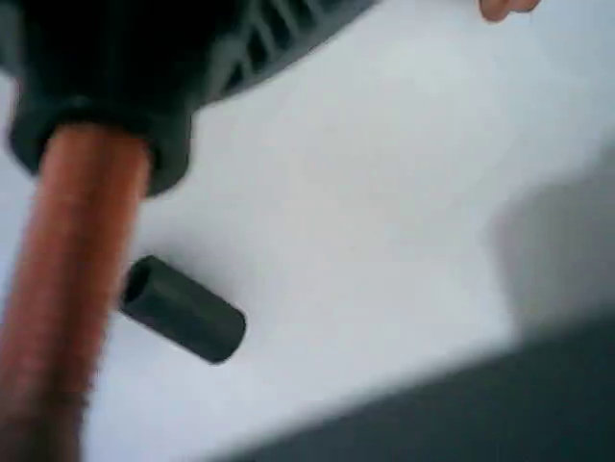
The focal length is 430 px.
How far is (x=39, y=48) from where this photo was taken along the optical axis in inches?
2.19

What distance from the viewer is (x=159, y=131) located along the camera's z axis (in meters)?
0.058

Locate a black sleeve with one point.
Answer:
(187, 312)

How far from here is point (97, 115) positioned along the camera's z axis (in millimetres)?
55

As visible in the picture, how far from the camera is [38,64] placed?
55 millimetres
